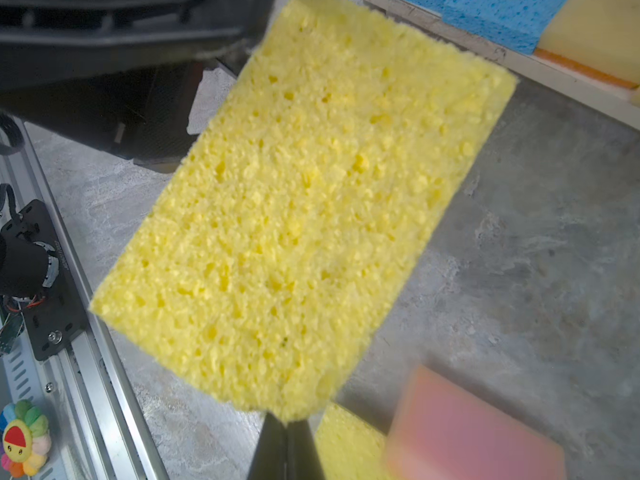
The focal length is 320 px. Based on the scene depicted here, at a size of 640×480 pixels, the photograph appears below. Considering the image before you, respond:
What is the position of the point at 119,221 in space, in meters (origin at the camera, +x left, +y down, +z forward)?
(0.250, -0.021, 0.374)

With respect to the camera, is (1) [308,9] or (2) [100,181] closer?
(1) [308,9]

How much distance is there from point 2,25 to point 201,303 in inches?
2.86

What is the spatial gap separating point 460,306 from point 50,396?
429 millimetres

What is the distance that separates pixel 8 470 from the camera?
306 mm

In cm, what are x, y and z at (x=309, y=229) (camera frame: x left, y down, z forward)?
(0.4, -0.3, 9.0)

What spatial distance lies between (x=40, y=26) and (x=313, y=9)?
0.074m

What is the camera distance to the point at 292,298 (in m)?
0.088

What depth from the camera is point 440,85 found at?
3.86 inches

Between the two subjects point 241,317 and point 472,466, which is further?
point 472,466

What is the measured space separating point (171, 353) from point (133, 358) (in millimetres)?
298

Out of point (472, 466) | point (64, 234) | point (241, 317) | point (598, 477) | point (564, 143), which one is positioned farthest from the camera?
point (64, 234)

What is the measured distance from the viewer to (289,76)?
0.320 feet

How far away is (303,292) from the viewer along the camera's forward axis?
8.8 centimetres

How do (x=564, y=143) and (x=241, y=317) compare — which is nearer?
(x=241, y=317)

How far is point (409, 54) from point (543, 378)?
0.265 meters

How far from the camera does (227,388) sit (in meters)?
0.085

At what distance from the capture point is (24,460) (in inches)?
11.52

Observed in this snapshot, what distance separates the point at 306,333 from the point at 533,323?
0.852 feet

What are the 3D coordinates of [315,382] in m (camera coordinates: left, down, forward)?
(0.002, 0.035, 0.085)

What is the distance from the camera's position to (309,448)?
0.075 m

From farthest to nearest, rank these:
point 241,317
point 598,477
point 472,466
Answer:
point 598,477, point 472,466, point 241,317

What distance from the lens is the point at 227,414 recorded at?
0.959ft
